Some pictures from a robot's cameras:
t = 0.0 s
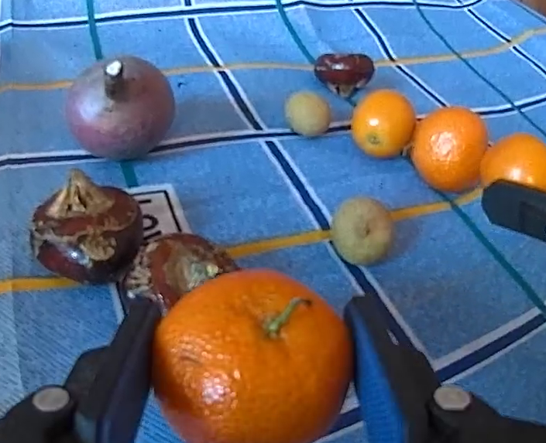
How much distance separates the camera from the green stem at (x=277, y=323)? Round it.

0.10 meters

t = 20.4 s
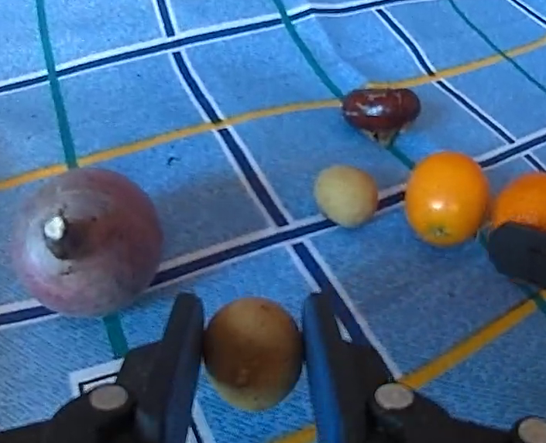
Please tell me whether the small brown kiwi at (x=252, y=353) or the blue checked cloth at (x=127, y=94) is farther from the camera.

The blue checked cloth

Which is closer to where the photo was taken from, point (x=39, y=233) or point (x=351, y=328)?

Point (x=39, y=233)

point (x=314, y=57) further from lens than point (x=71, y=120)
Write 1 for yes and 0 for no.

1

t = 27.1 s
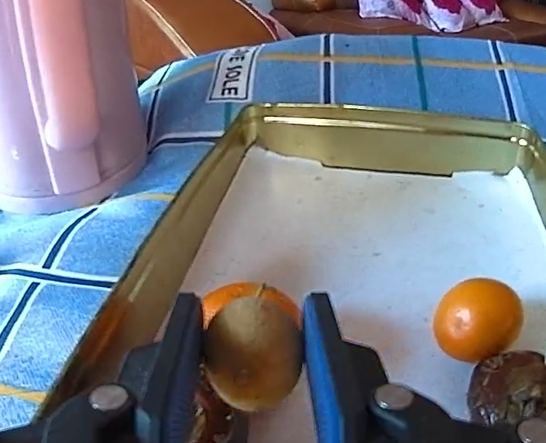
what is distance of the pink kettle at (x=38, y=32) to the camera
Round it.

0.19 meters

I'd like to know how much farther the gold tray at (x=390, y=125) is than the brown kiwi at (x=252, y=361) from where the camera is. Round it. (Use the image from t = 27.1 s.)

0.19 meters

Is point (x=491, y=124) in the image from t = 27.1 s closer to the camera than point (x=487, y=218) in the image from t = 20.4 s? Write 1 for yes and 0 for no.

0

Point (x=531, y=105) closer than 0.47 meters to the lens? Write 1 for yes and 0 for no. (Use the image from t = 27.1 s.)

1

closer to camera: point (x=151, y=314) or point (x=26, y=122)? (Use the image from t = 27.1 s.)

Point (x=151, y=314)

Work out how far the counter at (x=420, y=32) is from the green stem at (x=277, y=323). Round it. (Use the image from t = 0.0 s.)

0.39 meters

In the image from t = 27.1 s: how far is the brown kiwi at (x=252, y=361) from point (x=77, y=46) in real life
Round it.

0.17 meters

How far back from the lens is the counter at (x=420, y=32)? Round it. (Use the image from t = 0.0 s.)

0.40 meters

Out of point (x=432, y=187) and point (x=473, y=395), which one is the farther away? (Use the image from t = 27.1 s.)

Point (x=432, y=187)

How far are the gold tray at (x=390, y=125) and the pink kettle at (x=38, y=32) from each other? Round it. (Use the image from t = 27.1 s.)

0.22 meters

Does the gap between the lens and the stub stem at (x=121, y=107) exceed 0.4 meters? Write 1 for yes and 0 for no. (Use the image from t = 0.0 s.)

0

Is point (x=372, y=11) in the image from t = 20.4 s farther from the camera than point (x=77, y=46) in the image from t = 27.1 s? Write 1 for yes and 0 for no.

1

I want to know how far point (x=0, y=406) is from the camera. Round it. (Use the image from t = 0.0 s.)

0.12 meters

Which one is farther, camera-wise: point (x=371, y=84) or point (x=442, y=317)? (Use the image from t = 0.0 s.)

Point (x=371, y=84)

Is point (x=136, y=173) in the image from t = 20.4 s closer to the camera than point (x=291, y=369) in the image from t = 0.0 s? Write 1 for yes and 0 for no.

0

